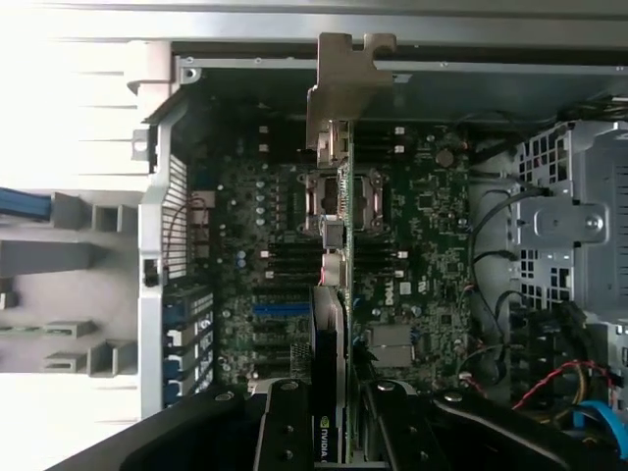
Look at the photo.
**For this image, determine the depth of the spot at pixel (449,186). Measure in inches. Just the number.**
17.1

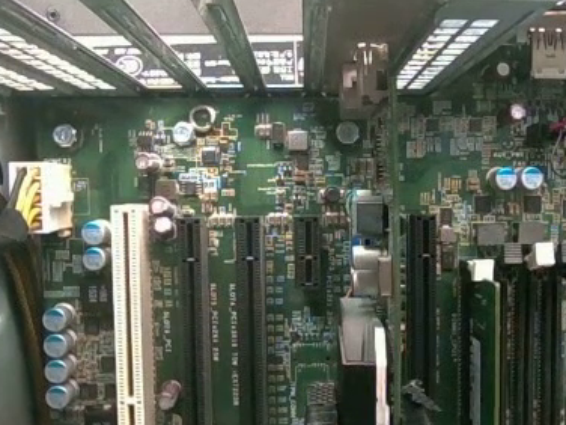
**For this image, determine the depth of the spot at pixel (435,33). Measure in inches. Just the number.**
5.0

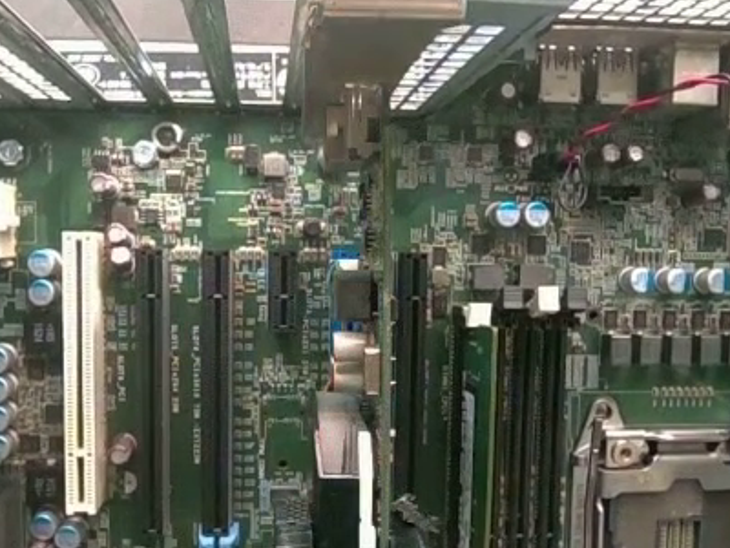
**For this image, determine the depth of the spot at pixel (473,48). Measure in inches. Just the number.**
6.1

